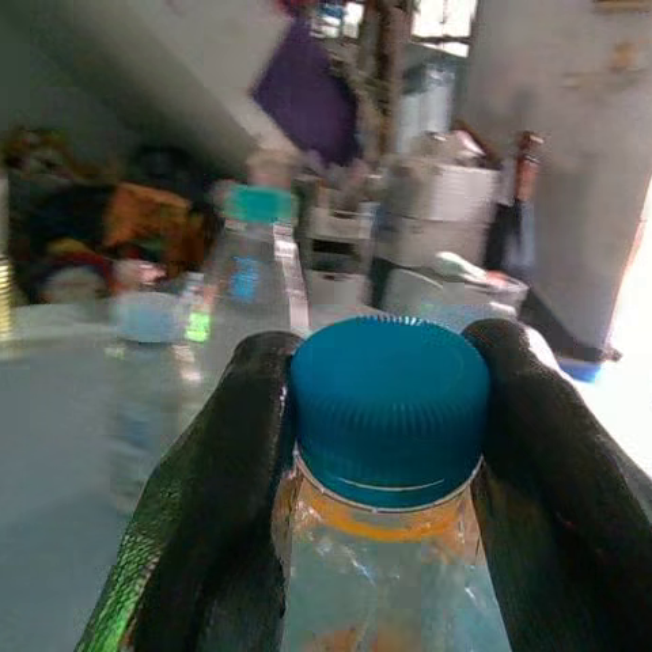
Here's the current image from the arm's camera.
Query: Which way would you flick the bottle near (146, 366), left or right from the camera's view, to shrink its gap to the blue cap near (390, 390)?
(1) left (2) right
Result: 2
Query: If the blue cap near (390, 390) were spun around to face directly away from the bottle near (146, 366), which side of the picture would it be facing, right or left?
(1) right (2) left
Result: 1
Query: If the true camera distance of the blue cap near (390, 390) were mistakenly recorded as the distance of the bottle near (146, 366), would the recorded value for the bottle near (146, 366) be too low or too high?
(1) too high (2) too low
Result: 2
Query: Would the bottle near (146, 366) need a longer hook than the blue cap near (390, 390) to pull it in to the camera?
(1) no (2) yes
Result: 2
